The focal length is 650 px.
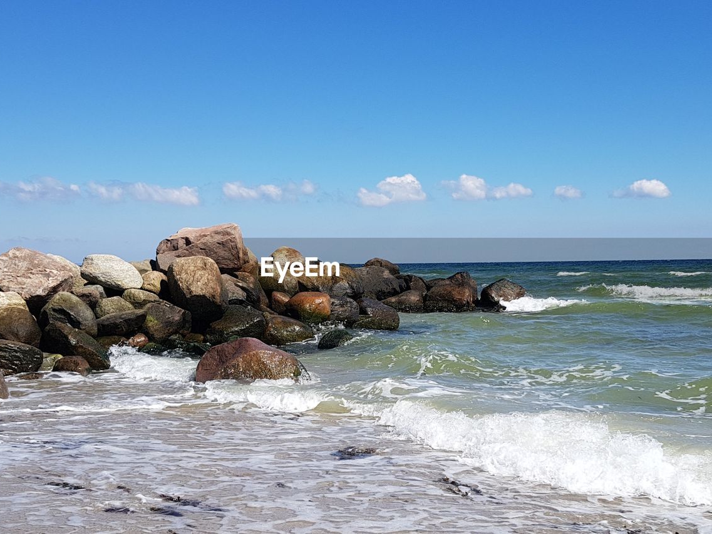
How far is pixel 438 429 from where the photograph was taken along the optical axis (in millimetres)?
7253

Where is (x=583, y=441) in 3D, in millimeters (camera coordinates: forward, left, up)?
(6553, -2292, -1757)

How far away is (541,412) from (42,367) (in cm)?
884

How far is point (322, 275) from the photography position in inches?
782

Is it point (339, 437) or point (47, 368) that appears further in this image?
point (47, 368)

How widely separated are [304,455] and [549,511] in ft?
8.10

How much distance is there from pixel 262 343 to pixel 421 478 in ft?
18.2

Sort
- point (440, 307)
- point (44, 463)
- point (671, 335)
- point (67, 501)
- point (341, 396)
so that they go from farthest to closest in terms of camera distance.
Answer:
point (440, 307) → point (671, 335) → point (341, 396) → point (44, 463) → point (67, 501)

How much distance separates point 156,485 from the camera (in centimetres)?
538

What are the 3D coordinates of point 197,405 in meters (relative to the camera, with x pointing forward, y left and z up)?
(8.97, 2.17, -1.90)

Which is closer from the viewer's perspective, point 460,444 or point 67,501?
point 67,501

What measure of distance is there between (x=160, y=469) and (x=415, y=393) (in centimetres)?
431

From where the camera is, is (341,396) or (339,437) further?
(341,396)

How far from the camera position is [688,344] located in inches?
555

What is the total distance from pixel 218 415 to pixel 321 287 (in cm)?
1137

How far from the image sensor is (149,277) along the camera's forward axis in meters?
16.3

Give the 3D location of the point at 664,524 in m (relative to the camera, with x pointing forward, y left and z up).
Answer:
(4.74, -2.25, -1.88)

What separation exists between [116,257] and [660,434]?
1328cm

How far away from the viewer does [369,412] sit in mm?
8491

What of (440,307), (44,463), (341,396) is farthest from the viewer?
(440,307)

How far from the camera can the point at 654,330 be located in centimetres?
1654

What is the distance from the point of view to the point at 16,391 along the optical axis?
9.93 m

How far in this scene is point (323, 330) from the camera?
17055mm
